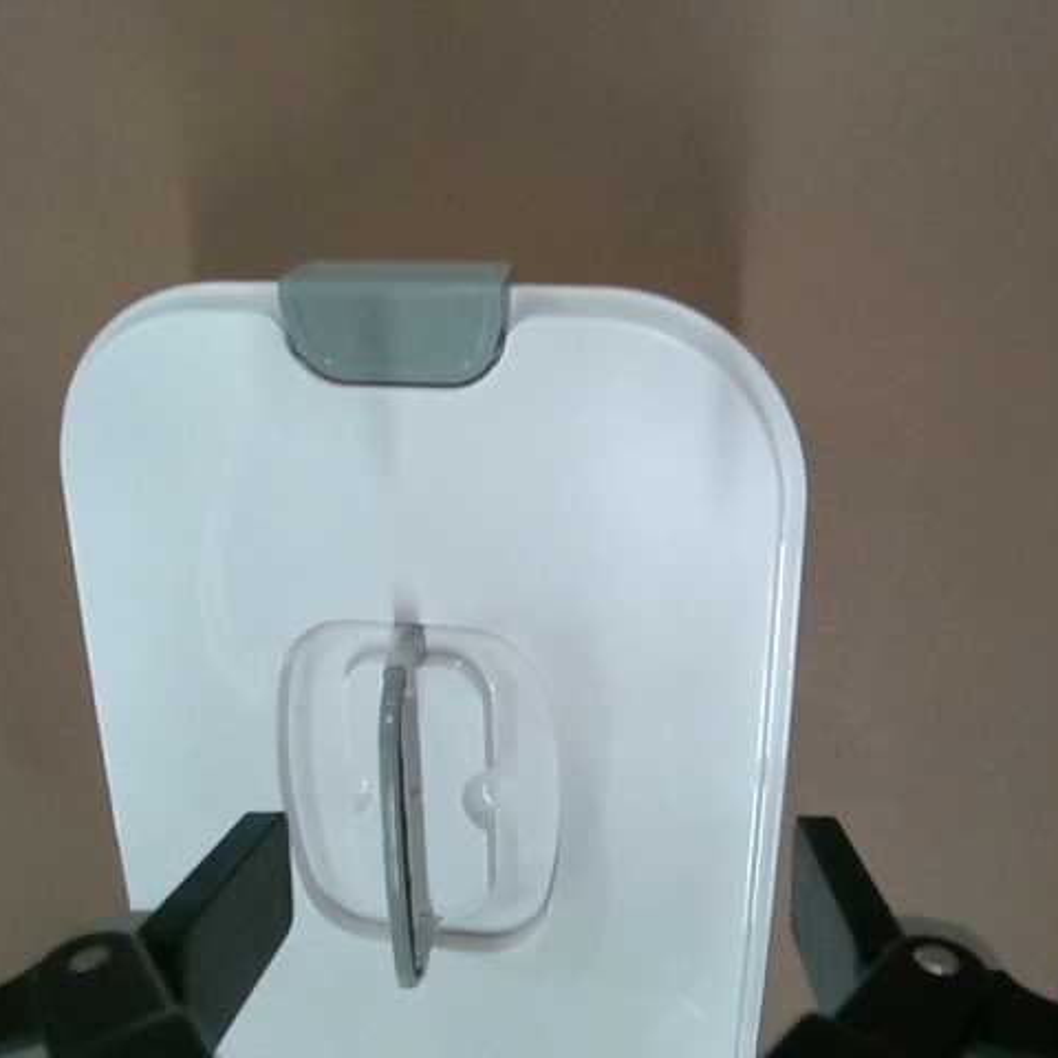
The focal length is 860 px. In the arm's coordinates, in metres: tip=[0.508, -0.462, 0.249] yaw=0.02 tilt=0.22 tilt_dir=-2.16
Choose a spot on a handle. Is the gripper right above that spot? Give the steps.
Handle: at (413, 807)
Spot straight below the gripper: (602, 655)
Error right in the image ≈ -0.064 m
Error up in the image ≈ -0.057 m
Image right, in the arm's axes = (cos(yaw), sin(yaw)) = (cos(0.02), sin(0.02)) = (1.000, 0.020)
Image up, in the arm's axes = (-sin(yaw), cos(yaw)) = (-0.020, 1.000)
Move = error right × image right + error up × image up = -0.064 × (1.000, 0.020) + (-0.057) × (-0.020, 1.000) = (-0.063, -0.058) m
New position = tip + move = (0.508, -0.462) + (-0.063, -0.058) = (0.445, -0.520) m
Distance to move = √((-0.063)² + (-0.058)²) = 0.086 m
Lined up (within 0.02 m)? 0.086 ≥ 0.02, so no
